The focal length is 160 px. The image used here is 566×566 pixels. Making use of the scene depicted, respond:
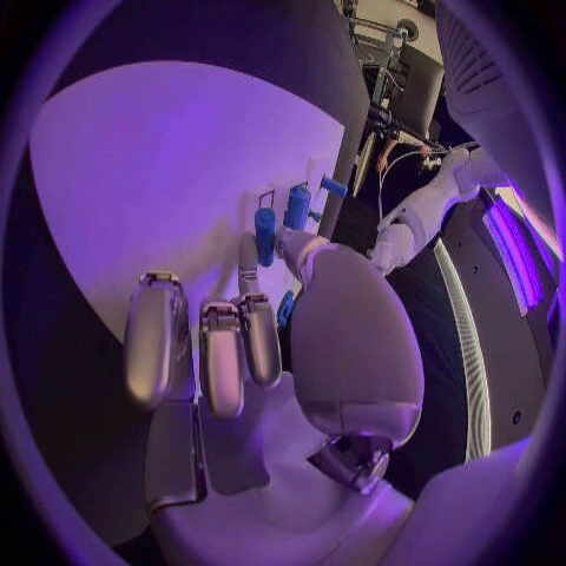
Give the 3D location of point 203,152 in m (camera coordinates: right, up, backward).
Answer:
(-0.040, 0.056, -0.069)

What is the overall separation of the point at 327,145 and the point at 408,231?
26.2 cm

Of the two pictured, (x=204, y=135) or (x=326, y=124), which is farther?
(x=326, y=124)

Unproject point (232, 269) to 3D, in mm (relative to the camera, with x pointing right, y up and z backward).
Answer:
(-41, 9, -138)

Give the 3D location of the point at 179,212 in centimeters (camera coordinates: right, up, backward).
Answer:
(-5.3, 3.0, -7.3)

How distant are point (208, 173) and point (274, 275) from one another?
0.166m

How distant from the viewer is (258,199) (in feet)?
0.358

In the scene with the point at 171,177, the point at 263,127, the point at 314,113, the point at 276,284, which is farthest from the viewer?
the point at 276,284

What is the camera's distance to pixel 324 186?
0.229 meters

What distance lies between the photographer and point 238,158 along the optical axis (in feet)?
0.297

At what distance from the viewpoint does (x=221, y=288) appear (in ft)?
0.437

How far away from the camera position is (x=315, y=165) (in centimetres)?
19.3

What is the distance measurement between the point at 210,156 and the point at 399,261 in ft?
1.337

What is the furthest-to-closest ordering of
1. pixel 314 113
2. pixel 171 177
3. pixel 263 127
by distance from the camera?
pixel 314 113, pixel 263 127, pixel 171 177

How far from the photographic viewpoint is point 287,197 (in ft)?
0.438

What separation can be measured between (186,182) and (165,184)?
12mm

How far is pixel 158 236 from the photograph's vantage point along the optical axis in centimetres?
6.7

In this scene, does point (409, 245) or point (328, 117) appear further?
point (409, 245)

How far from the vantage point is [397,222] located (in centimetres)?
32.4

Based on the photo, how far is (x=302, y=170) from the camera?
0.169m

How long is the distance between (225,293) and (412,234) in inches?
16.19
